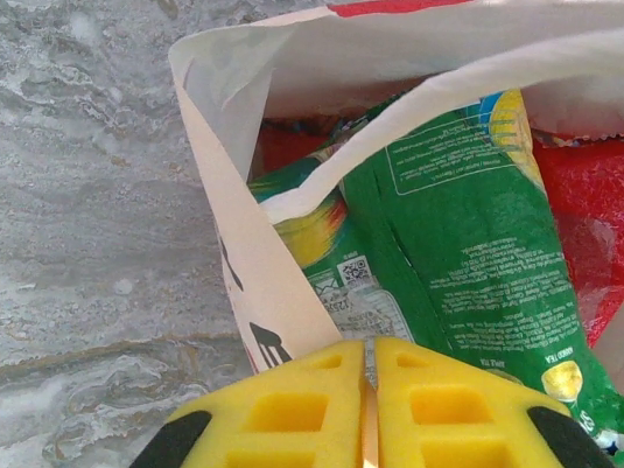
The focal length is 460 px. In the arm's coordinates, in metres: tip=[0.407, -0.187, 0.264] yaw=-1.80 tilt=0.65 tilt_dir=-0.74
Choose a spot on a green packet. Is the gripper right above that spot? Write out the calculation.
Green packet: pixel (448, 221)
Spot straight below the gripper: (245, 276)
Offset right in the image ~ 0.046 m
Offset up in the image ~ 0.031 m
Image right, in the arm's axes = (cos(yaw), sin(yaw)) = (cos(-1.80), sin(-1.80)) = (-0.227, -0.974)
Image up, in the arm's axes = (-sin(yaw), cos(yaw)) = (0.974, -0.227)
Move = offset right * image right + offset up * image up = 0.046 * (-0.227, -0.974) + 0.031 * (0.974, -0.227) = (0.020, -0.052) m
Target = tip + move = (0.407, -0.187) + (0.020, -0.052) = (0.427, -0.239) m
Length of the move = sqrt(0.020**2 + (-0.052)**2) = 0.056 m
Lined up (within 0.02 m)? 0.056 >= 0.02, so no
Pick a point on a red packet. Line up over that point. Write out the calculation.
Red packet: pixel (605, 183)
Spot straight below the gripper: (245, 276)
Offset right in the image ~ 0.119 m
Offset up in the image ~ 0.046 m
Image right, in the arm's axes = (cos(yaw), sin(yaw)) = (cos(-1.80), sin(-1.80)) = (-0.227, -0.974)
Image up, in the arm's axes = (-sin(yaw), cos(yaw)) = (0.974, -0.227)
Move = offset right * image right + offset up * image up = 0.119 * (-0.227, -0.974) + 0.046 * (0.974, -0.227) = (0.018, -0.126) m
Target = tip + move = (0.407, -0.187) + (0.018, -0.126) = (0.425, -0.313) m
Length of the move = sqrt(0.018**2 + (-0.126)**2) = 0.127 m
Lined up already (within 0.02 m)? 0.127 >= 0.02, so no
